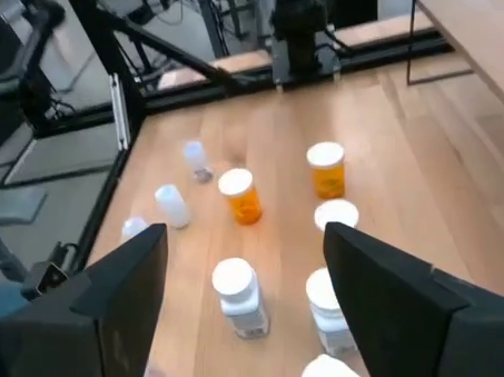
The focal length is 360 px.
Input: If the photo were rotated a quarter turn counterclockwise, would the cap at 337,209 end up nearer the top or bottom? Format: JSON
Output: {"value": "top"}
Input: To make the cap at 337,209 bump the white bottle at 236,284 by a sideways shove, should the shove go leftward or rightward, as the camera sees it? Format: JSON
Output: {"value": "leftward"}
